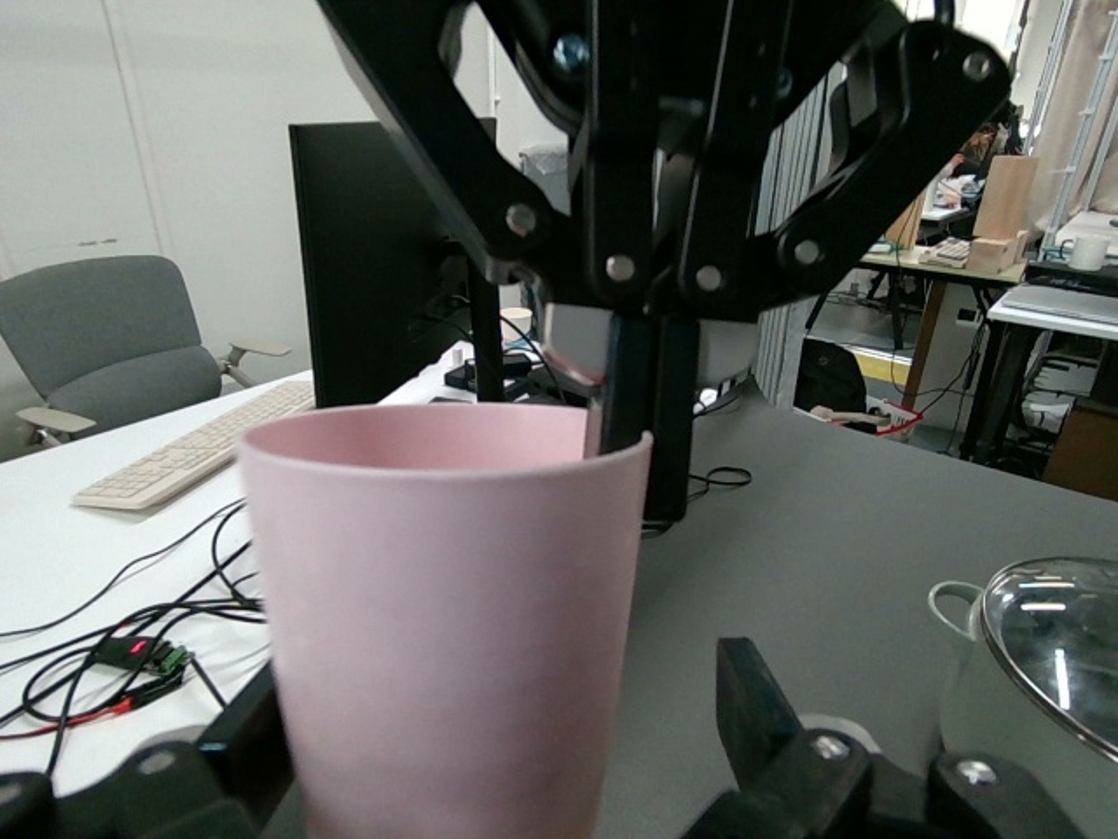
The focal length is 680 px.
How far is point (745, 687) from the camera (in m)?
0.142
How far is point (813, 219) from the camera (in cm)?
16.3
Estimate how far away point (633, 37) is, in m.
0.138
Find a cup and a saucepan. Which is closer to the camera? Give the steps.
Cup: at (444, 549), depth ~ 10.2 cm
Saucepan: at (1031, 698), depth ~ 43.2 cm
Compare the depths: 10.2 < 43.2
Closer to the camera: cup
